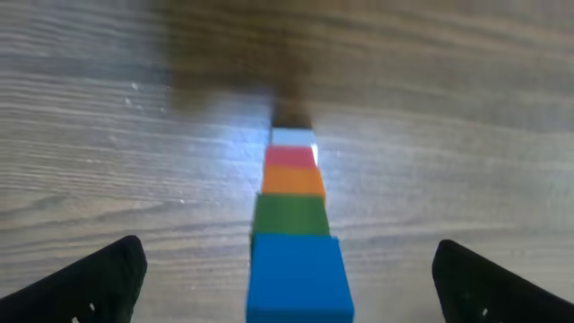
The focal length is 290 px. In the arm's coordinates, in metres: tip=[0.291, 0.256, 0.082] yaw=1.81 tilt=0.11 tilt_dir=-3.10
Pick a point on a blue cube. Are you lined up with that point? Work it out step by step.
Blue cube: at (300, 292)
Going straight down, the gripper lands at: (286, 254)
Error right in the picture ≈ 0.003 m
Error up in the picture ≈ 0.001 m
Picture right, in the arm's axes = (cos(yaw), sin(yaw)) = (cos(1.81), sin(1.81)) = (-0.237, 0.972)
Picture up, in the arm's axes = (-sin(yaw), cos(yaw)) = (-0.972, -0.237)
Move = error right × picture right + error up × picture up = 0.003 × (-0.237, 0.972) + 0.001 × (-0.972, -0.237) = (-0.002, 0.003) m
Target = tip + move = (0.291, 0.256) + (-0.002, 0.003) = (0.289, 0.259) m
Length of the move = √((-0.002)² + 0.003²) = 0.004 m
Lined up (within 0.02 m)? 0.004 < 0.02, so yes
